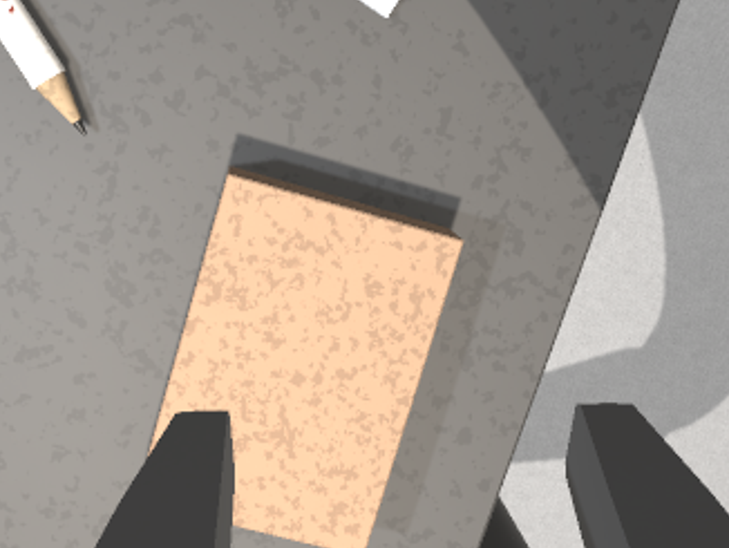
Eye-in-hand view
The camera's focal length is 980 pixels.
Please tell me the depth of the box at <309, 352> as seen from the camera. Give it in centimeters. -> 37.6cm
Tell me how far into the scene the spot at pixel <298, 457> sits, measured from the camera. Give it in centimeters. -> 38.5cm
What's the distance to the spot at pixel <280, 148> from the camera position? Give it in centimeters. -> 38.9cm
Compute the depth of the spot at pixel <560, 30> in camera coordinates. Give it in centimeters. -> 39.2cm
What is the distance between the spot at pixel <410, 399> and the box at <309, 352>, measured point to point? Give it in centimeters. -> 4.4cm
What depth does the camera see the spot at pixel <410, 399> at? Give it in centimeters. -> 38.5cm
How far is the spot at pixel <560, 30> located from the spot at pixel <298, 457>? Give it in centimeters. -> 19.8cm
